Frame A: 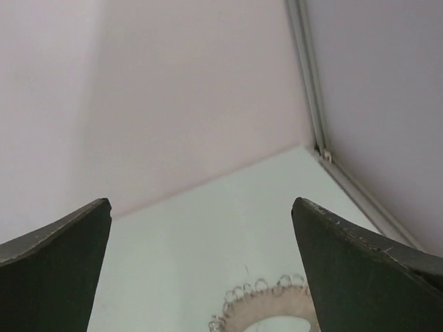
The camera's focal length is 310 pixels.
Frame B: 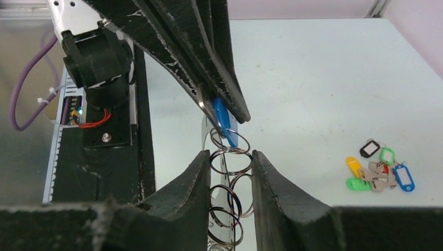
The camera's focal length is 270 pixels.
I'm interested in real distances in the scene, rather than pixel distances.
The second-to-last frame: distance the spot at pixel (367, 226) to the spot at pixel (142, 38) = 57.2 cm
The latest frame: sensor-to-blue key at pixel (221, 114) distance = 13.1 cm
